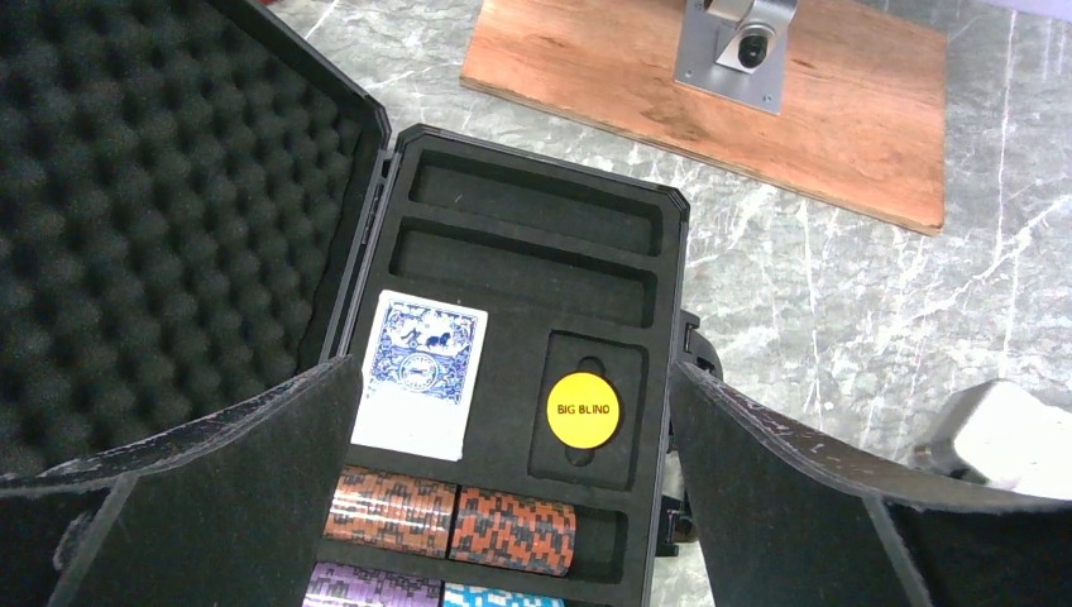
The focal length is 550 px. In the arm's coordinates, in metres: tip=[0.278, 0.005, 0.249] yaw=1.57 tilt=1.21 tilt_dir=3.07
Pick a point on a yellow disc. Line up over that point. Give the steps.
Yellow disc: at (582, 398)
Going straight down, the gripper lands at: (466, 429)
Offset right in the image ≈ 0.075 m
Offset up in the image ≈ 0.023 m
Image right, in the arm's axes = (cos(yaw), sin(yaw)) = (cos(1.57), sin(1.57)) = (0.001, 1.000)
Image up, in the arm's axes = (-sin(yaw), cos(yaw)) = (-1.000, 0.001)
Move = offset right × image right + offset up × image up = 0.075 × (0.001, 1.000) + 0.023 × (-1.000, 0.001) = (-0.023, 0.075) m
New position = tip + move = (0.278, 0.005) + (-0.023, 0.075) = (0.255, 0.080) m
Distance to move = √((-0.023)² + 0.075²) = 0.078 m
Lined up before moving (within 0.02 m)? 0.078 ≥ 0.02, so no
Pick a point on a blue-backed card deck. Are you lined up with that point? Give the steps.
Blue-backed card deck: at (426, 335)
Going straight down, the gripper lands at: (466, 429)
Offset right in the image ≈ -0.027 m
Offset up in the image ≈ 0.053 m
Image right, in the arm's axes = (cos(yaw), sin(yaw)) = (cos(1.57), sin(1.57)) = (0.001, 1.000)
Image up, in the arm's axes = (-sin(yaw), cos(yaw)) = (-1.000, 0.001)
Move = offset right × image right + offset up × image up = -0.027 × (0.001, 1.000) + 0.053 × (-1.000, 0.001) = (-0.053, -0.027) m
New position = tip + move = (0.278, 0.005) + (-0.053, -0.027) = (0.225, -0.022) m
Distance to move = √((-0.053)² + (-0.027)²) = 0.059 m
Lined up (within 0.02 m)? 0.059 ≥ 0.02, so no
